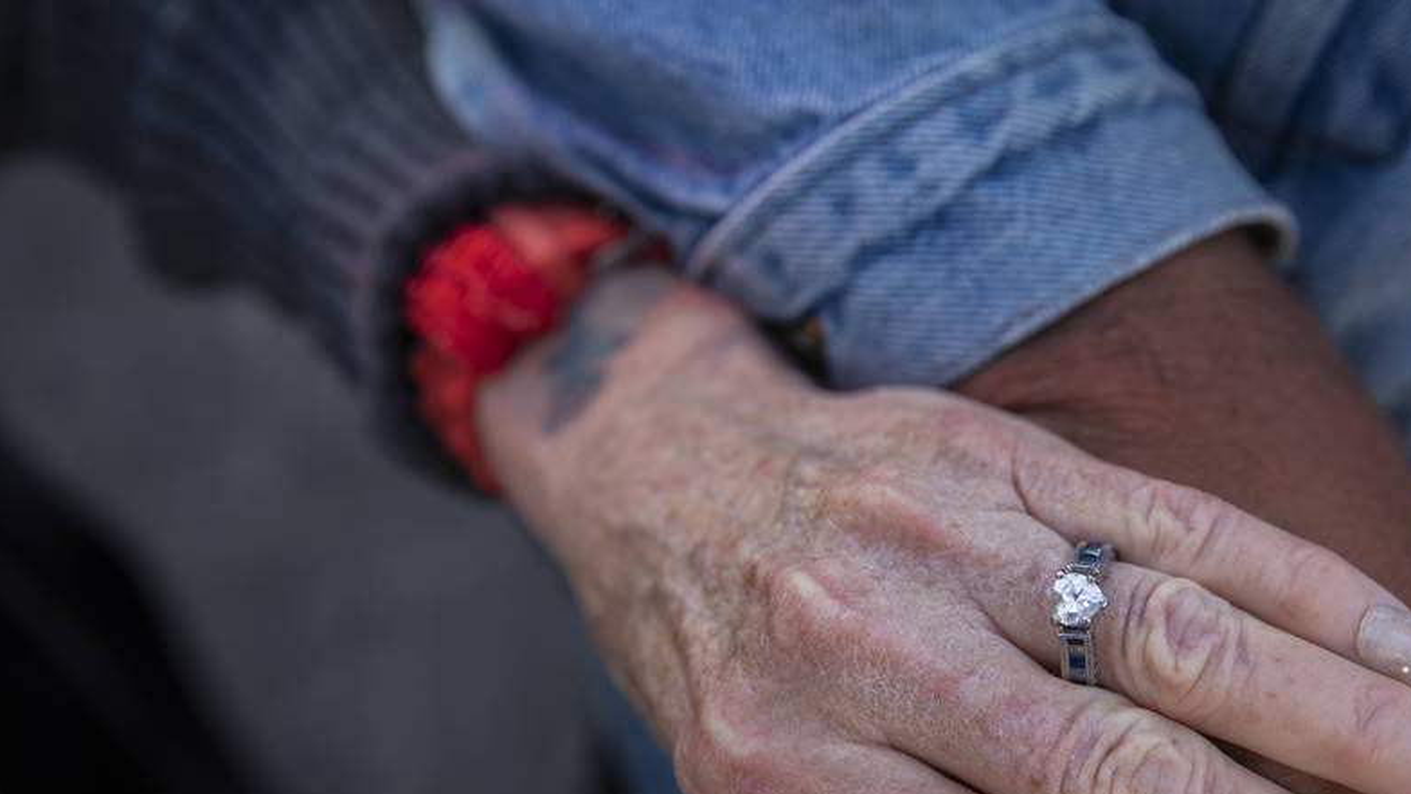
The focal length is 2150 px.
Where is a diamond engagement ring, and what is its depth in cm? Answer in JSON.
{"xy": [1080, 609], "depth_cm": 31.9}
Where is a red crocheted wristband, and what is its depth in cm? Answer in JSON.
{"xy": [492, 308], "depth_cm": 40.0}
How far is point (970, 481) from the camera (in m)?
0.34
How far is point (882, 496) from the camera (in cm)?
34.1
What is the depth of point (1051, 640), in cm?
32.6
